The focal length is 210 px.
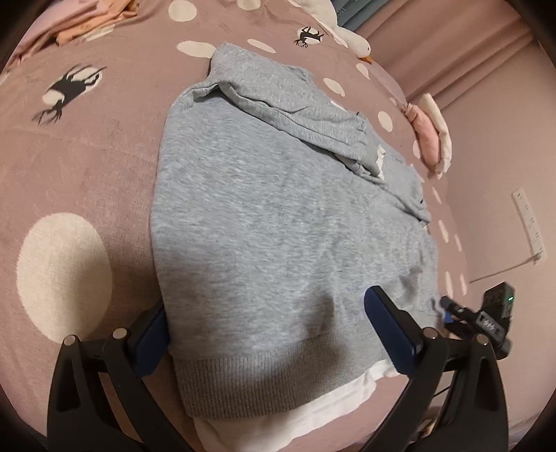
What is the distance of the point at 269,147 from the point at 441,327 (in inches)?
15.06

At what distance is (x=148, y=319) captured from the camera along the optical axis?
7.2cm

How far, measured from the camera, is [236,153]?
15.6 centimetres

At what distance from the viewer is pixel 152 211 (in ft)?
0.34

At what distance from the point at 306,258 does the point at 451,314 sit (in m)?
0.33

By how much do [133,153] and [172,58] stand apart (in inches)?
6.87

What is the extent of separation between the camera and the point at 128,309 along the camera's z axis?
0.08 metres

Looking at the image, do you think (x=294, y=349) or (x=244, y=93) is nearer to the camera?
(x=294, y=349)

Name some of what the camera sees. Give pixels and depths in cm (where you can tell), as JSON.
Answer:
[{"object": "pink dotted bedspread", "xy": [79, 149]}, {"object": "grey sweatshirt", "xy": [278, 222], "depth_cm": 15.1}]

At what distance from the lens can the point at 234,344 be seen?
9.2 centimetres

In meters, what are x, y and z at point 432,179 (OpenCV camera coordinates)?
(0.586, -0.179, 0.642)

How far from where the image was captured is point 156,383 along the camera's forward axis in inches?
2.80

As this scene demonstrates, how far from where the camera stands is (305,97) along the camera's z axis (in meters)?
0.29

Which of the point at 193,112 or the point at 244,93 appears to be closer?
the point at 193,112

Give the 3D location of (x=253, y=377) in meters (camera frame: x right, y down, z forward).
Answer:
(-0.013, 0.077, 0.088)

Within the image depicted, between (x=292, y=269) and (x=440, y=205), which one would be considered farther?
(x=440, y=205)

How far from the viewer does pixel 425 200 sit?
46.4 centimetres

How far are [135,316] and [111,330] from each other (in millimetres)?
16
